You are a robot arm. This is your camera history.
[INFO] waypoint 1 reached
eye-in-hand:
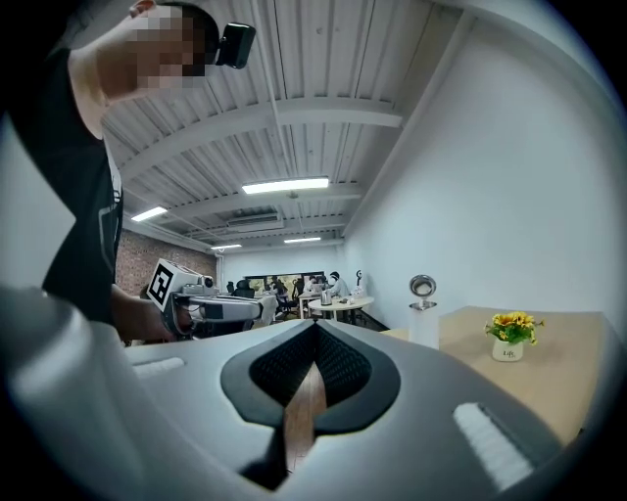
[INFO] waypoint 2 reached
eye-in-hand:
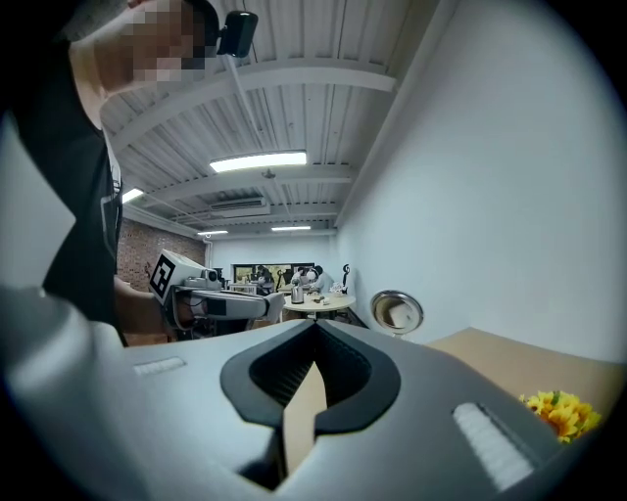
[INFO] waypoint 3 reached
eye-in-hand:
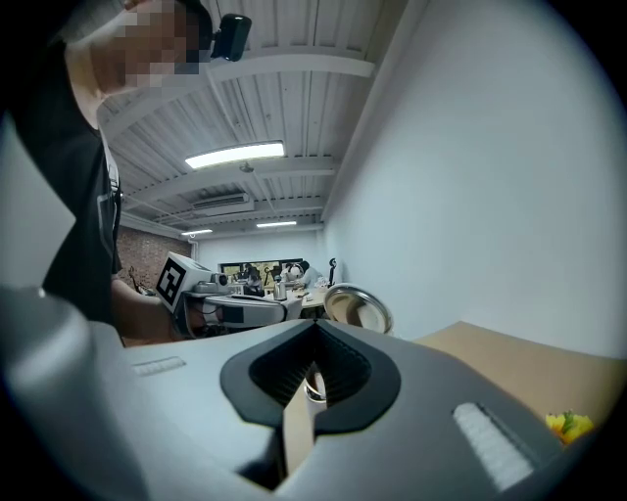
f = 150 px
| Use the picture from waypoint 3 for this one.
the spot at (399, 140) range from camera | 0.9 metres |
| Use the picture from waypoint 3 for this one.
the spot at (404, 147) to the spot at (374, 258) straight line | 1.1 metres |
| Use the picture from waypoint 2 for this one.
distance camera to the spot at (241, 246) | 4.6 metres |
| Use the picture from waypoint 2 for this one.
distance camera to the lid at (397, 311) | 0.3 metres |
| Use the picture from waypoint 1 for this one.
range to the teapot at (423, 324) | 0.5 metres |
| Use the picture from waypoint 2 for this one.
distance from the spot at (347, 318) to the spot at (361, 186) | 2.5 metres |
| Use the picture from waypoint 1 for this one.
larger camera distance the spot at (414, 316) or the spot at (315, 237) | The spot at (315, 237) |
